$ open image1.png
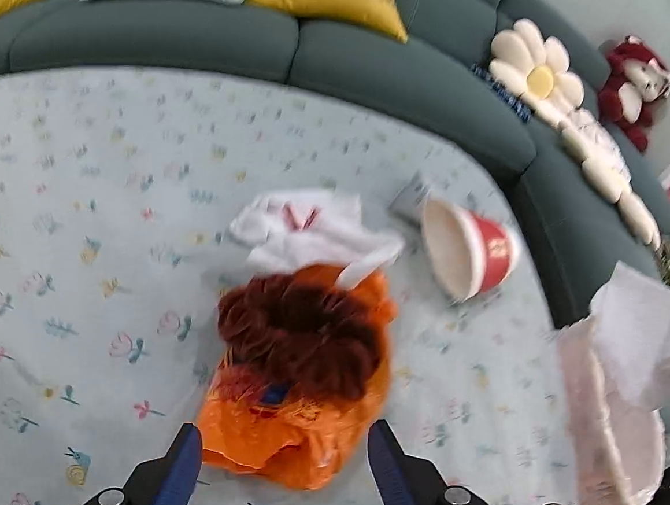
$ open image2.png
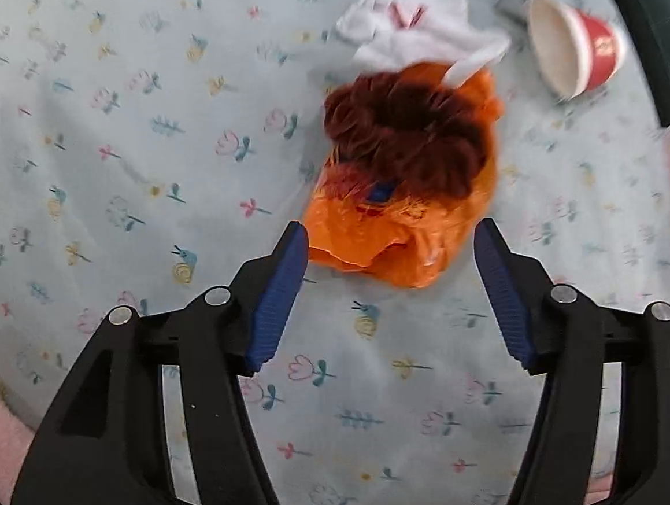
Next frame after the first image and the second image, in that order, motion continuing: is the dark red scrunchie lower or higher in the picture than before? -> higher
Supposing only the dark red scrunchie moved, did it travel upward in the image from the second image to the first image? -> no
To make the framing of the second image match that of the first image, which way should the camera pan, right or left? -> right
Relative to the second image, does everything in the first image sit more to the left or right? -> left
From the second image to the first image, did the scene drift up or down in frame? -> down
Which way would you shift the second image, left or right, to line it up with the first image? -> left
